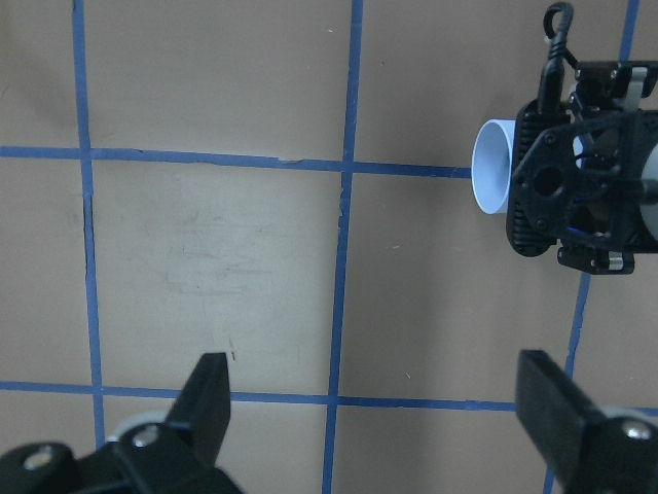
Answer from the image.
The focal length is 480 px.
**Left or right: where is the cup seen at (491, 149) relative to the jaws? Answer in a sentence.**
To bring the tool in line with the cup seen at (491, 149), nudge it right.

**How far forward must the end effector still travel before its fingertips draw even with the cup seen at (491, 149)? Answer in a sentence.**
The remaining forward travel before the fingers are even with the cup seen at (491, 149) is 29.3 cm.

**Report the cup seen at (491, 149)'s offset above or below the gripper's aim line in the tool frame. Answer in a sentence.**
The vertical component of the cup seen at (491, 149)'s offset from the gripper axis, in the wrist image, is 6.6 cm up.

